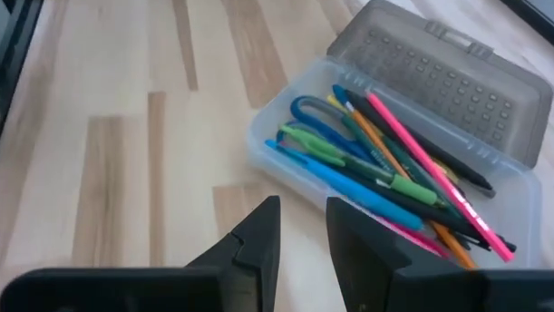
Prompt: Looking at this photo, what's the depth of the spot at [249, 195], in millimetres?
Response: Approximately 222 mm

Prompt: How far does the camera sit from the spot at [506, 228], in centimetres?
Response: Approximately 25.0 cm

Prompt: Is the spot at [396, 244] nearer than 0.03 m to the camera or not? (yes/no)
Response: No

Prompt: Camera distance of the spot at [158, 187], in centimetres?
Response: Approximately 21.1 cm

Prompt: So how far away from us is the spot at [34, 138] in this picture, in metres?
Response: Approximately 0.213 m

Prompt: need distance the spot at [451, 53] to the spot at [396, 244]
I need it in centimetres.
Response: Approximately 35.6 cm

